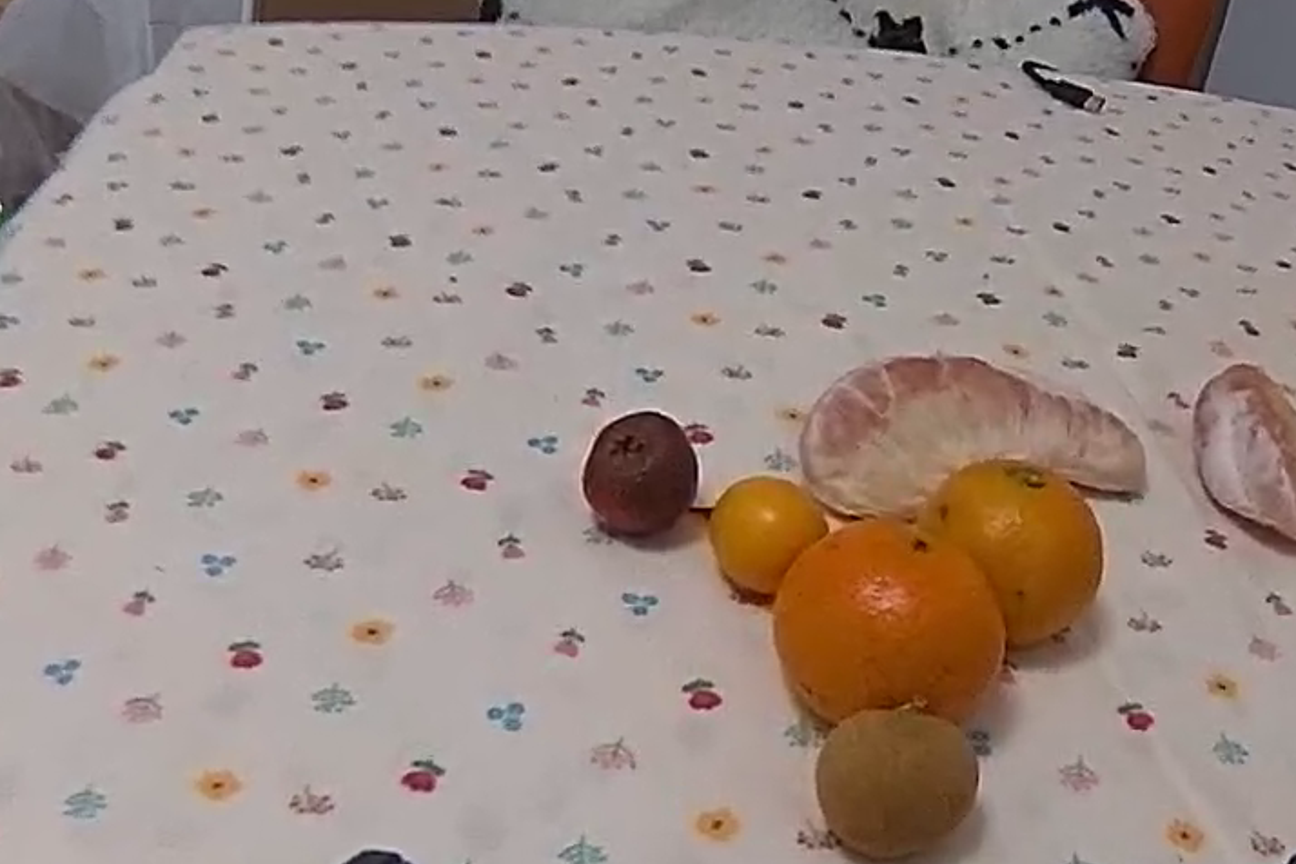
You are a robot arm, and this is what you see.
* **the brown round fruit @ (638, 476) real width:** 0.024 m
* **the large orange @ (888, 616) distance from viewpoint:** 0.236 m
* **direct distance the large orange @ (888, 616)–the brown round fruit @ (638, 476):** 0.069 m
